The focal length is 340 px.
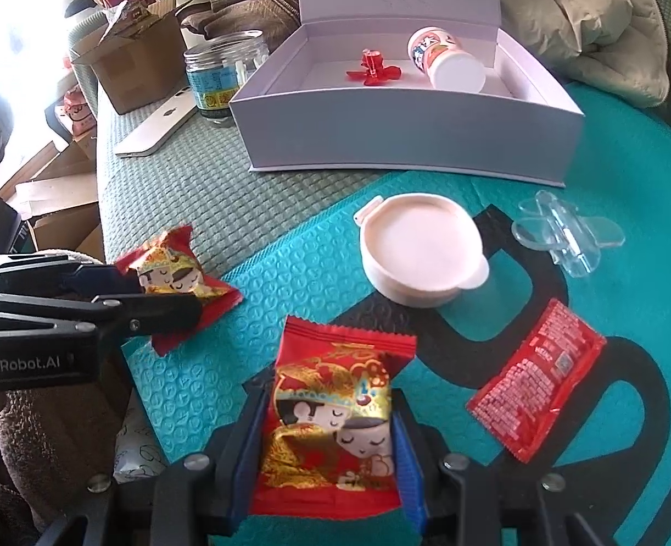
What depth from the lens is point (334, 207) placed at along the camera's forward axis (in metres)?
0.202

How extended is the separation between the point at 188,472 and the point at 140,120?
42.5 cm

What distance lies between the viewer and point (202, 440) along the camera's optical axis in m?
0.128

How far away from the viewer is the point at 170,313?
0.134 m

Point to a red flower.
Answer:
[372,69]

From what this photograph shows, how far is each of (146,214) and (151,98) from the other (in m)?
0.259

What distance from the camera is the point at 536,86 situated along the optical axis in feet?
0.681

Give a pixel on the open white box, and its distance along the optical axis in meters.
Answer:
(405, 136), 0.192 meters

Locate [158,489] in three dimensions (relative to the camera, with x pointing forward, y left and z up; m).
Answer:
(0.057, 0.040, -0.048)

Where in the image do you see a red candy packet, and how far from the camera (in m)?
(334, 422), 0.096 m

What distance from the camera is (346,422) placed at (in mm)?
96

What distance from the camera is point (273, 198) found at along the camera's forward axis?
0.705ft

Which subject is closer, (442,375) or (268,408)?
(268,408)

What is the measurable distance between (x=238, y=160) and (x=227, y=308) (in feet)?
0.447

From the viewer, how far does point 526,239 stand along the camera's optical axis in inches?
6.10

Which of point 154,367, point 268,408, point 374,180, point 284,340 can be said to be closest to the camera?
point 268,408

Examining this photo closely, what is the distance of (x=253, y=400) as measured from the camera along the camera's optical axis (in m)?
0.102

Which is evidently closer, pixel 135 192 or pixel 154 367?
pixel 154 367

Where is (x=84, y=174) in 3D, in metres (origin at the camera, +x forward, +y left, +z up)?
(0.660, 0.634, 0.272)

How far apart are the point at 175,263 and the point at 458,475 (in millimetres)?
155
